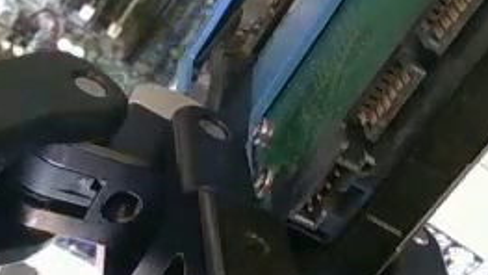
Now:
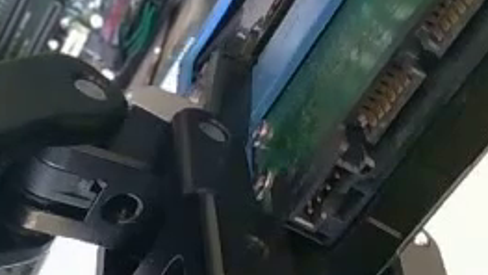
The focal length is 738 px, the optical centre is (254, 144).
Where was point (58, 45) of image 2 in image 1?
hidden
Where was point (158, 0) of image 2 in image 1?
hidden
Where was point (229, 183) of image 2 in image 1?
on the gripper
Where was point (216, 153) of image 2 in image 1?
on the gripper
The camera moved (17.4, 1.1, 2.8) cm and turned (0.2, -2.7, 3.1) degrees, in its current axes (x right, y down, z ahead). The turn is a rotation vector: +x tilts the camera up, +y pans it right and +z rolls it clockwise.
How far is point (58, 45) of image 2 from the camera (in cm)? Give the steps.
In image 1: hidden, so can't triangulate
Depth by eye ≈ 46.3 cm
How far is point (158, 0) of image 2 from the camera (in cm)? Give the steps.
In image 1: hidden, so can't triangulate
Depth by eye ≈ 44.4 cm
